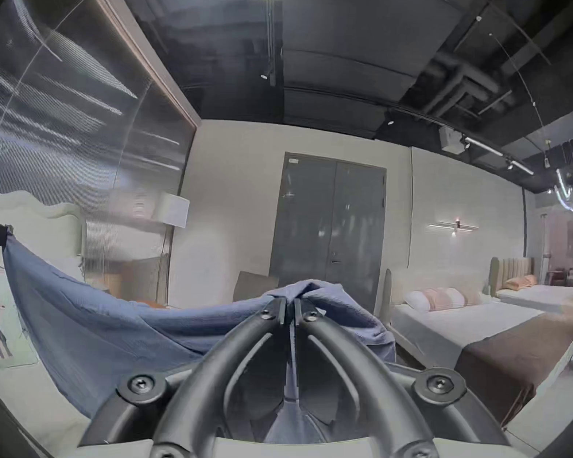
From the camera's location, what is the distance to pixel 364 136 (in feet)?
8.675

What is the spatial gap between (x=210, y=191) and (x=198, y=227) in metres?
0.501

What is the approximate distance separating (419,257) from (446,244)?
0.570 meters

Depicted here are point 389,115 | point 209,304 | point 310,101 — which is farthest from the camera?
point 209,304

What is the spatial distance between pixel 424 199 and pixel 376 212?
33.48 inches

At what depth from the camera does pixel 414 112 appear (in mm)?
1844

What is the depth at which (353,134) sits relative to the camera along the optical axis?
262.4 cm

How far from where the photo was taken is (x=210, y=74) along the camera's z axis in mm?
2740

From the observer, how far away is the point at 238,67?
8.522 ft

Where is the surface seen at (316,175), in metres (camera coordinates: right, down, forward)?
(0.393, -0.709, 2.644)

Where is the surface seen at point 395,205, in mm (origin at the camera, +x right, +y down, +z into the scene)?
(1526, -308, 2629)

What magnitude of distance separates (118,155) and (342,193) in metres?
2.587

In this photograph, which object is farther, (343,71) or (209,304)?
(209,304)

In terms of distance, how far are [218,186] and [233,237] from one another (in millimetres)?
705

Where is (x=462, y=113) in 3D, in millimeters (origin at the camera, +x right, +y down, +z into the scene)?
(3274, -2085, 2483)

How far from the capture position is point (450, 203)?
102.28 inches

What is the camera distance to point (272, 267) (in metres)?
2.567

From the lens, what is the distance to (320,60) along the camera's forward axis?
144.8cm

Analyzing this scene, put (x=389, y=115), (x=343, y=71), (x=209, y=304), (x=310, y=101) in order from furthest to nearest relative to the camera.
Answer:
1. (x=209, y=304)
2. (x=310, y=101)
3. (x=389, y=115)
4. (x=343, y=71)

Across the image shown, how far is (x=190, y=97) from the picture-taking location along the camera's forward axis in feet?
8.998

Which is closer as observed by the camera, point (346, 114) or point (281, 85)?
point (281, 85)

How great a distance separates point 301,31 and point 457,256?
3.610 m

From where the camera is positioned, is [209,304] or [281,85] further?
[209,304]
